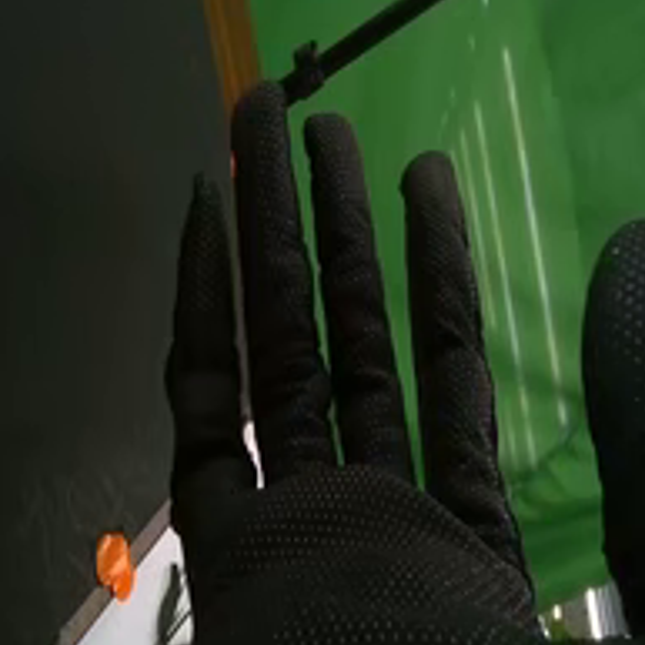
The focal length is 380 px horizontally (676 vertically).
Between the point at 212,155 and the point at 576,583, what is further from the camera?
the point at 576,583

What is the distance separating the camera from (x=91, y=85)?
0.236 m

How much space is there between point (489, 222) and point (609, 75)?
1.382 ft

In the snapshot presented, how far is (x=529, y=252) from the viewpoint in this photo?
121.5cm

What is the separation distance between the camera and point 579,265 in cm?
118.1

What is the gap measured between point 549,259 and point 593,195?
0.169m

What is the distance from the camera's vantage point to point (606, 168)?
1137 mm

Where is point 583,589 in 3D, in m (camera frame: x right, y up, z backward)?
(0.874, -0.505, -1.224)

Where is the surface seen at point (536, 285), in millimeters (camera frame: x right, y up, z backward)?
(715, 69, -1221)

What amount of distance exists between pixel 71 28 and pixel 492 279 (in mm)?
1255

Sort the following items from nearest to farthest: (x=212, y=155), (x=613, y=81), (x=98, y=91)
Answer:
(x=98, y=91)
(x=212, y=155)
(x=613, y=81)

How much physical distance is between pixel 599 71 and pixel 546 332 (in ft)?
1.576

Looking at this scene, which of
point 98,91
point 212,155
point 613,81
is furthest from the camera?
point 613,81

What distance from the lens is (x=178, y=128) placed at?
30.5cm

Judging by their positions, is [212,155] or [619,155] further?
[619,155]

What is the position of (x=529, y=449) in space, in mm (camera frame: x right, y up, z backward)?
(715, -247, -1268)

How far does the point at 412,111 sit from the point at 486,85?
0.235 meters

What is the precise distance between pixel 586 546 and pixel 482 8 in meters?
1.049

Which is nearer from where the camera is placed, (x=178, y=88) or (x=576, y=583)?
(x=178, y=88)

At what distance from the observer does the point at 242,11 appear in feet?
1.498

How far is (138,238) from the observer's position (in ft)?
0.821

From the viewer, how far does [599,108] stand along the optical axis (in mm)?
1117

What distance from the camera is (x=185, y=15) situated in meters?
0.340
